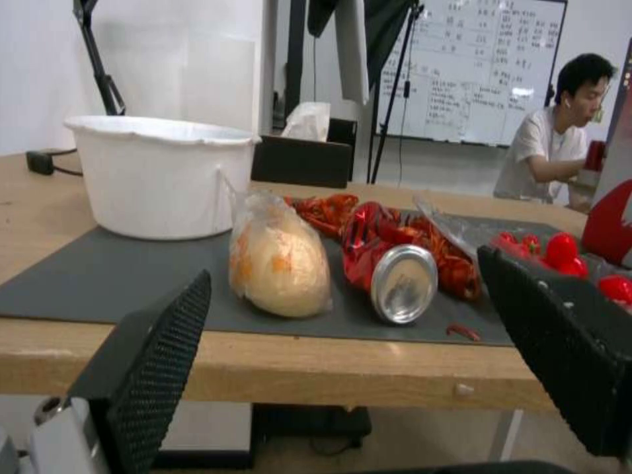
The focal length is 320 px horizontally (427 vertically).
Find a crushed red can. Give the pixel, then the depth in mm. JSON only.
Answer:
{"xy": [395, 277], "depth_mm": 242}

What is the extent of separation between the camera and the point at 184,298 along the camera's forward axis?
9.9 centimetres

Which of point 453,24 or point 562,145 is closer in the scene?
point 562,145

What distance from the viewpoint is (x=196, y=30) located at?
0.73 meters

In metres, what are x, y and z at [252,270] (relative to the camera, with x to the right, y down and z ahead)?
(-0.046, 0.018, 0.237)

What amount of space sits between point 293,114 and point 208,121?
0.20m

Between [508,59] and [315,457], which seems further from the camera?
[508,59]

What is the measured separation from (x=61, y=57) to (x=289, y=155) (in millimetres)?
534

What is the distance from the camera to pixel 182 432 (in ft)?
3.36

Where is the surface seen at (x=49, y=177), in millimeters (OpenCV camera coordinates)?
(-450, -76, 536)

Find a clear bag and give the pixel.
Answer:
[281,264]

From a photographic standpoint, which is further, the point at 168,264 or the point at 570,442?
the point at 570,442

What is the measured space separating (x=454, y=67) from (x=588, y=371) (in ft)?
9.23

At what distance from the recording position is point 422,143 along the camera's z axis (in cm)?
276.6

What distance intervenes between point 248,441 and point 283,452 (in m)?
0.19

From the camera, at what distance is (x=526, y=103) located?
259.6 centimetres

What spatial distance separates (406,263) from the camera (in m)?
0.24

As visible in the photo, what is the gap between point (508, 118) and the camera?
2.62m

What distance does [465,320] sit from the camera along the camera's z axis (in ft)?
0.90
